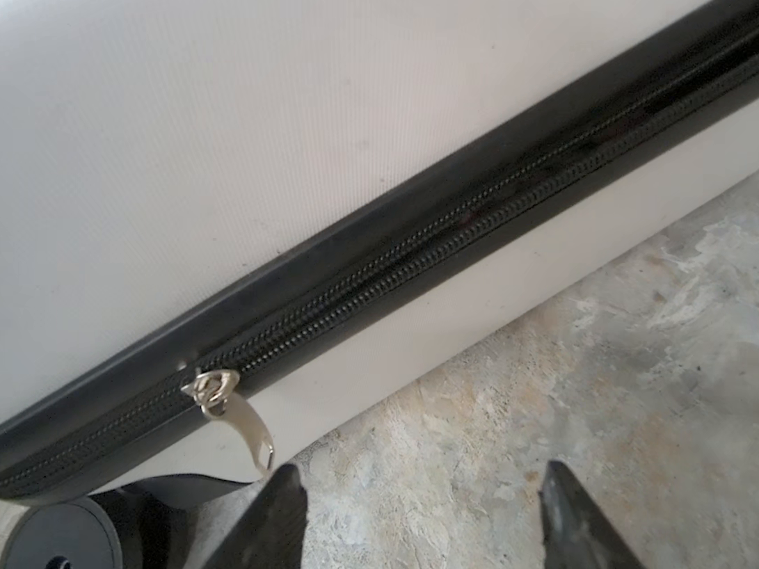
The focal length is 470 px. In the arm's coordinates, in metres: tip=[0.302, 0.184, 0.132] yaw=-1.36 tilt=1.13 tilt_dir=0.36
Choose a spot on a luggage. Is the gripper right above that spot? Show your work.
Luggage: pixel (243, 76)
Spot straight below the gripper: (497, 541)
Offset right in the image: about -0.011 m
Offset up in the image: about 0.054 m
Image right, in the arm's axes = (cos(yaw), sin(yaw)) = (cos(-1.36), sin(-1.36)) = (0.209, -0.978)
Image up, in the arm's axes = (-sin(yaw), cos(yaw)) = (0.978, 0.209)
Move = offset right * image right + offset up * image up = -0.011 * (0.209, -0.978) + 0.054 * (0.978, 0.209) = (0.051, 0.022) m
Target = tip + move = (0.302, 0.184) + (0.051, 0.022) = (0.353, 0.206) m
Distance to move = sqrt(0.051^2 + 0.022^2) = 0.056 m
Lined up (within 0.02 m)? 0.056 >= 0.02, so no
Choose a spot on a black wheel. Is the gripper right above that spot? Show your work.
Black wheel: pixel (94, 551)
Spot straight below the gripper: (497, 541)
Offset right in the image: about -0.161 m
Offset up in the image: about 0.000 m
Image right, in the arm's axes = (cos(yaw), sin(yaw)) = (cos(-1.36), sin(-1.36)) = (0.209, -0.978)
Image up, in the arm's axes = (-sin(yaw), cos(yaw)) = (0.978, 0.209)
Move = offset right * image right + offset up * image up = -0.161 * (0.209, -0.978) + 0.000 * (0.978, 0.209) = (-0.034, 0.157) m
Target = tip + move = (0.302, 0.184) + (-0.034, 0.157) = (0.268, 0.341) m
Distance to move = sqrt((-0.034)^2 + 0.157^2) = 0.161 m
Lined up (within 0.02 m)? 0.161 >= 0.02, so no
